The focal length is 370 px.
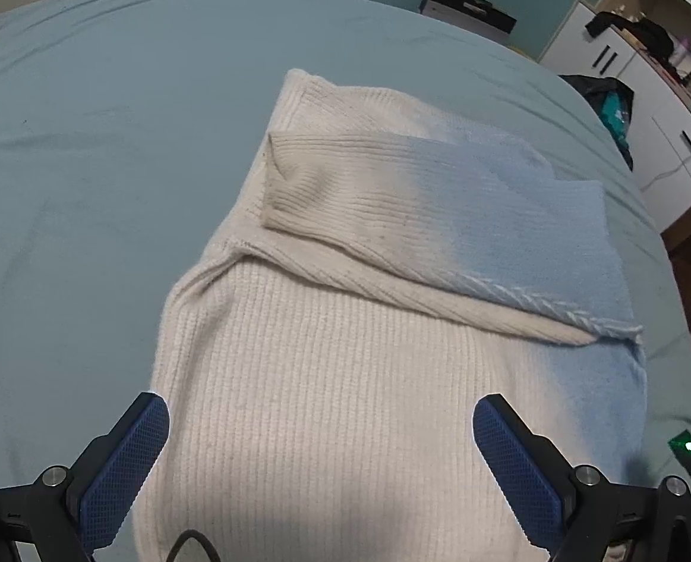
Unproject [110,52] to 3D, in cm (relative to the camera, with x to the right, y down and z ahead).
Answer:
(-34.3, -34.8, 38.8)

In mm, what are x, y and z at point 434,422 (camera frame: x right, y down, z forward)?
(77, 119, 289)

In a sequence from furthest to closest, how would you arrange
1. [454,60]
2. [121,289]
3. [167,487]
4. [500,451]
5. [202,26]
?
[454,60]
[202,26]
[121,289]
[167,487]
[500,451]

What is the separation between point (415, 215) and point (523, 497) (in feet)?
1.000

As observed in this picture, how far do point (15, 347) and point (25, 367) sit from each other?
0.071ft

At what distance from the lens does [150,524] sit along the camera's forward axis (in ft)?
0.602

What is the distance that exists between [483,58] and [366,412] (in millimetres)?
798

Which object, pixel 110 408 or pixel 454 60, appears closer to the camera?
pixel 110 408

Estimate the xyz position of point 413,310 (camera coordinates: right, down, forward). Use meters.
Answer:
(0.062, 0.026, 0.329)

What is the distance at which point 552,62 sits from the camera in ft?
4.925

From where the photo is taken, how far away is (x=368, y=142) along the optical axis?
367 millimetres

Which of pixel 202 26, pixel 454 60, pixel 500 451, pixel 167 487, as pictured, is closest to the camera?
pixel 500 451

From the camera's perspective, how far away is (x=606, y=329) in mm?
402

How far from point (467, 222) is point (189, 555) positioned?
40.2 centimetres

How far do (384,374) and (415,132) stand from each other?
12.25 inches

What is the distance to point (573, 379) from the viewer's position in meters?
0.360

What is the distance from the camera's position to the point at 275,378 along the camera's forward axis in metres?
0.264

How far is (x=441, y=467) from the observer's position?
27.0 centimetres

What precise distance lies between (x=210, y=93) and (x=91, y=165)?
0.173 meters

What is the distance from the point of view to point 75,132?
12.25 inches

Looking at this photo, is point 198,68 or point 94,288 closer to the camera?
point 94,288

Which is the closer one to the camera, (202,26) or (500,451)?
(500,451)

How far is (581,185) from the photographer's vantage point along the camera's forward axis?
0.538 meters
